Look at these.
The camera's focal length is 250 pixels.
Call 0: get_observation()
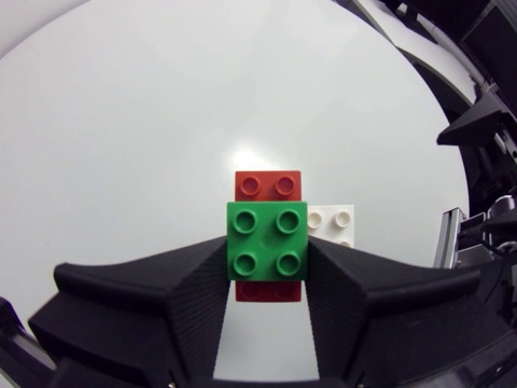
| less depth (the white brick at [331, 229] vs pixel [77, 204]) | white brick at [331, 229] |
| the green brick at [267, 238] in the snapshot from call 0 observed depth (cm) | 10 |
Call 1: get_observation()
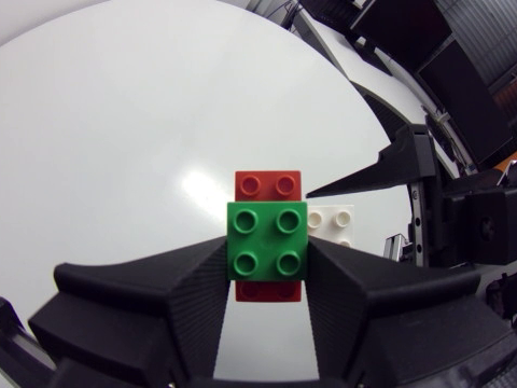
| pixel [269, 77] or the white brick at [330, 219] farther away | pixel [269, 77] |
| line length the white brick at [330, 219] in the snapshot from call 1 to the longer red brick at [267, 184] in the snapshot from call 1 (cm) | 4 |
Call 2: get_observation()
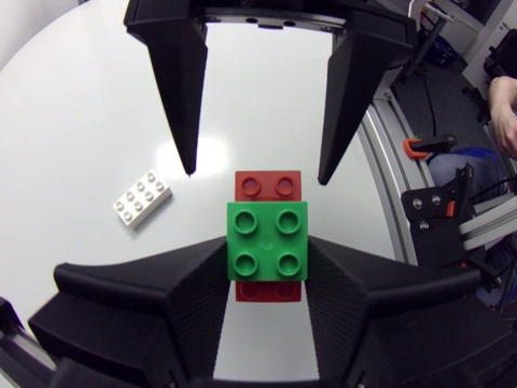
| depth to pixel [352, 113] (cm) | 10 |
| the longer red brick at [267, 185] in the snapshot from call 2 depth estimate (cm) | 12 |
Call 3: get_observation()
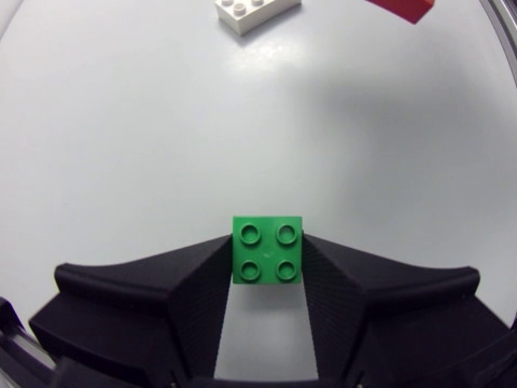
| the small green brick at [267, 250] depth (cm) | 11 |
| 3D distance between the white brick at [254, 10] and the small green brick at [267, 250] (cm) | 16 |
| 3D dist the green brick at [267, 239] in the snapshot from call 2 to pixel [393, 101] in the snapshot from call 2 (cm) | 35 |
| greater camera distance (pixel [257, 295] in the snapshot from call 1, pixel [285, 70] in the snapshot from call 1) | pixel [285, 70] in the snapshot from call 1 |
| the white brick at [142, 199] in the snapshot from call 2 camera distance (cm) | 24 |
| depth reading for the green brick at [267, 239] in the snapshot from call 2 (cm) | 10 |
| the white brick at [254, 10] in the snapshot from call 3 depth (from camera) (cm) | 14 |
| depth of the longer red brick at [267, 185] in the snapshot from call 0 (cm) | 11 |
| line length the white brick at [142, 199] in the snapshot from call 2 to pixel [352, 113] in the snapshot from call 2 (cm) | 22 |
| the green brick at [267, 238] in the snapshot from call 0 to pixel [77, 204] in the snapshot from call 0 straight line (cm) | 23 |
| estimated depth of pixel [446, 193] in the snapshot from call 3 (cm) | 14 |
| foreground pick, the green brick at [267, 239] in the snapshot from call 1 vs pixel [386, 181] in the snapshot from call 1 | green brick at [267, 239] in the snapshot from call 1 |
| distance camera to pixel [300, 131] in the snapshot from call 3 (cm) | 15 |
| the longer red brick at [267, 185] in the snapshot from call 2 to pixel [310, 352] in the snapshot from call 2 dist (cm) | 21 |
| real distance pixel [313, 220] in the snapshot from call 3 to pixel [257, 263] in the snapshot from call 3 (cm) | 5 |
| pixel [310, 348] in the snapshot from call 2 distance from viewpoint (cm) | 22 |
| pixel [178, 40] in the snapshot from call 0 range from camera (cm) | 33 |
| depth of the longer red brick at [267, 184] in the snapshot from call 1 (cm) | 12 |
